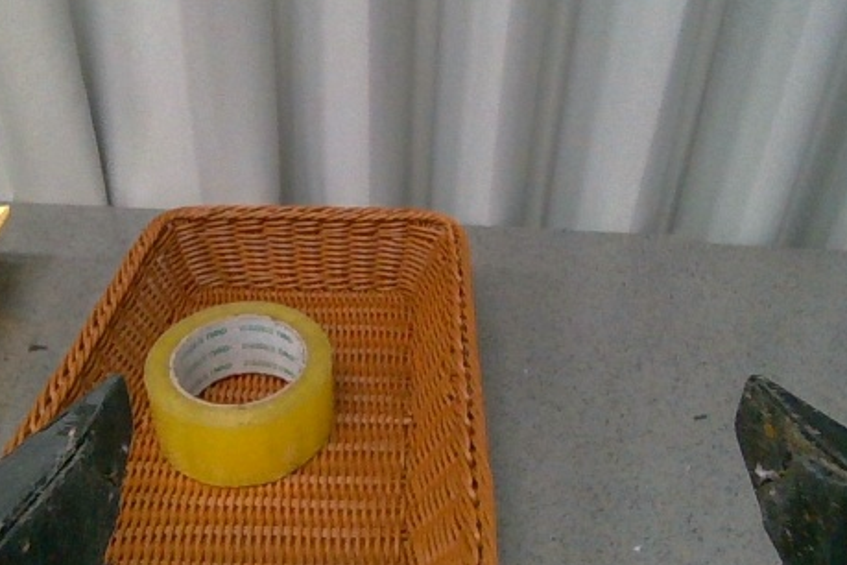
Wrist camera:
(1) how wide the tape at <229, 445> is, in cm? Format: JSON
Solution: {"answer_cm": 10}
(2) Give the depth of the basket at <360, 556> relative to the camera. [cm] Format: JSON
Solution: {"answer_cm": 38}
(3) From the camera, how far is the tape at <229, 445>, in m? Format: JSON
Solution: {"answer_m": 0.40}
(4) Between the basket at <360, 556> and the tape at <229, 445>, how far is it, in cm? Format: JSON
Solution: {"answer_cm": 9}
